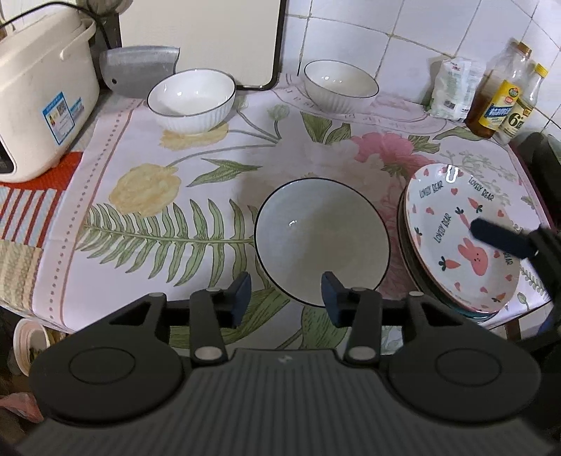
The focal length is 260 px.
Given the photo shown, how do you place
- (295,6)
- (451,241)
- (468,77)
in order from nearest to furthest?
(451,241)
(295,6)
(468,77)

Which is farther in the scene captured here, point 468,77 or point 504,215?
point 468,77

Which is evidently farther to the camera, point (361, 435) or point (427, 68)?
point (427, 68)

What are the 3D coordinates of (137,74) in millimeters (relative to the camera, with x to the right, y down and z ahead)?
(-254, -249, 348)

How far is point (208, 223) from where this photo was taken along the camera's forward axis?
276 mm

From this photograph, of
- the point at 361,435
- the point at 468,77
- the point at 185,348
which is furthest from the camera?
the point at 468,77

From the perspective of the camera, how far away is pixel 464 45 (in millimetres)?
347

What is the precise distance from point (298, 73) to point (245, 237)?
35.4cm

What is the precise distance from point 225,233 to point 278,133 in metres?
0.173

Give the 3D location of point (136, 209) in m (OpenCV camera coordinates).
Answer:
(-0.174, -0.012, 0.273)

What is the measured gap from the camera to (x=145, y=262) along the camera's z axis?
244 mm

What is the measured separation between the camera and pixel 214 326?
75 mm

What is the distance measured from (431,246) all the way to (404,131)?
239mm

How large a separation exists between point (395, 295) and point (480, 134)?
1.625 ft

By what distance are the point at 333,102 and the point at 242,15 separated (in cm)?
19.9

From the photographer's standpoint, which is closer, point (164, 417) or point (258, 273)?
point (164, 417)

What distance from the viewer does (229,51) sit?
0.352m

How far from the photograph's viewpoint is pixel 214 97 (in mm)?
355

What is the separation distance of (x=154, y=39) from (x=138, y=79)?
78 mm

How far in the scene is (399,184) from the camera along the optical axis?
0.343 metres

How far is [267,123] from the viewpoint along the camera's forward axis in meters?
0.368

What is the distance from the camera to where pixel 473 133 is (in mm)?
478

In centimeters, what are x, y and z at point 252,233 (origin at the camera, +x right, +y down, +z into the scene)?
(-3.5, 1.5, 27.7)
